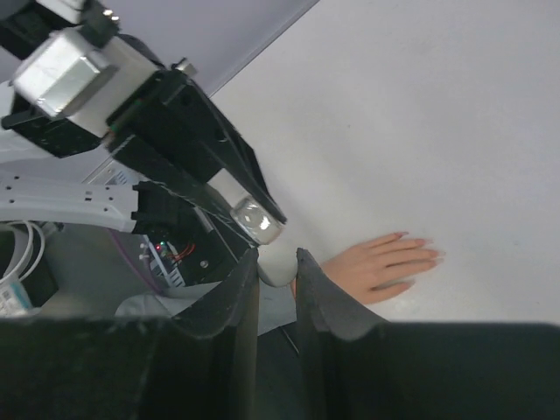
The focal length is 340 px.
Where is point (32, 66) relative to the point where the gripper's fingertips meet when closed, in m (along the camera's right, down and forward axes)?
(-0.118, -0.088, 0.013)

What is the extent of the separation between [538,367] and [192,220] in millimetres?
621

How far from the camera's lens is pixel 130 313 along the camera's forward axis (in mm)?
548

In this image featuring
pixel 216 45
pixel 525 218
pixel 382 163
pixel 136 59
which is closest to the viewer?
pixel 136 59

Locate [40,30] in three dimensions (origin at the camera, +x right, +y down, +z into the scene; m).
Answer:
(-0.149, -0.114, 0.209)

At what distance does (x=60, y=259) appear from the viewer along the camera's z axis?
74.0 cm

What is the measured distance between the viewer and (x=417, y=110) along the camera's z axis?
22.63 inches

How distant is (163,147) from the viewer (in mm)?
231

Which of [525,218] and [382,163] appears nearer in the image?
[525,218]

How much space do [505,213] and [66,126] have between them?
54.0 cm

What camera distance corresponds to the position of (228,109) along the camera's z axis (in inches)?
28.65

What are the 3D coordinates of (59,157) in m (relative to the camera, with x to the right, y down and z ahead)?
(-0.219, -0.057, 0.336)

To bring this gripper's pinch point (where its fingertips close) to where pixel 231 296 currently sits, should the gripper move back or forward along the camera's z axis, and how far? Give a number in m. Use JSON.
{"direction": "back", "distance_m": 0.059}

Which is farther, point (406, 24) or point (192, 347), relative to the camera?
point (406, 24)

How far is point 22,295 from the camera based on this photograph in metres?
0.678

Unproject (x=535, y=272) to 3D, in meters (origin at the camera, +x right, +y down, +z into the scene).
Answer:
(0.333, 0.076, 0.443)

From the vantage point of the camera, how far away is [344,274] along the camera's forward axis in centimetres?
49.0

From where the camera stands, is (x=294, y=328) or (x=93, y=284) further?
(x=93, y=284)

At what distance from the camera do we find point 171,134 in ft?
0.750

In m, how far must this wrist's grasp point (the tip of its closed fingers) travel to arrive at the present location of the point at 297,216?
0.437

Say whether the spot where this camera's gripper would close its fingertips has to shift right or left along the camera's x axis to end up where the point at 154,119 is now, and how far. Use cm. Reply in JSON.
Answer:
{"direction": "left", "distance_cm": 8.0}

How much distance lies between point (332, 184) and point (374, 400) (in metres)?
0.555

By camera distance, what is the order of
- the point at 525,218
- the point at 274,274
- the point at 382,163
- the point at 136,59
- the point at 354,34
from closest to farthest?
the point at 274,274 < the point at 136,59 < the point at 525,218 < the point at 382,163 < the point at 354,34

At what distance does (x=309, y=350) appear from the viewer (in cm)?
7.4

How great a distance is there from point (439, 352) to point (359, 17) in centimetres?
78.6

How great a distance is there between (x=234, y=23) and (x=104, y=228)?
53.3 cm

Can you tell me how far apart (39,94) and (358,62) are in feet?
1.963
